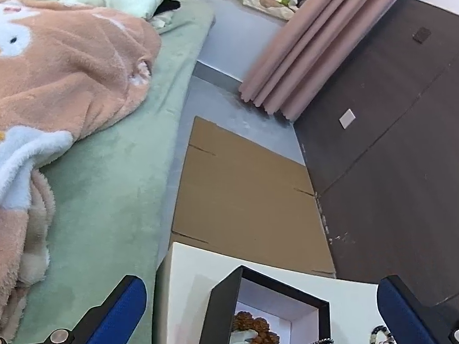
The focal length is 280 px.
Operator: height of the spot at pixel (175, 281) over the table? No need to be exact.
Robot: 0cm
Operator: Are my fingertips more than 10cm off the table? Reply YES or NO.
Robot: YES
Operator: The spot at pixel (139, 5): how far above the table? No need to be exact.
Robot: 7cm
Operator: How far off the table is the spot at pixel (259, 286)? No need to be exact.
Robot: 4cm
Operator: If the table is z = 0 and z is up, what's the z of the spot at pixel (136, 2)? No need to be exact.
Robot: 8cm
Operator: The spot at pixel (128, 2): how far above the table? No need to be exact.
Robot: 7cm
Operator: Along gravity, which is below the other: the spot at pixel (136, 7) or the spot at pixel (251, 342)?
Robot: the spot at pixel (251, 342)
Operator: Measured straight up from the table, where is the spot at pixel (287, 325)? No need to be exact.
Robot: 0cm
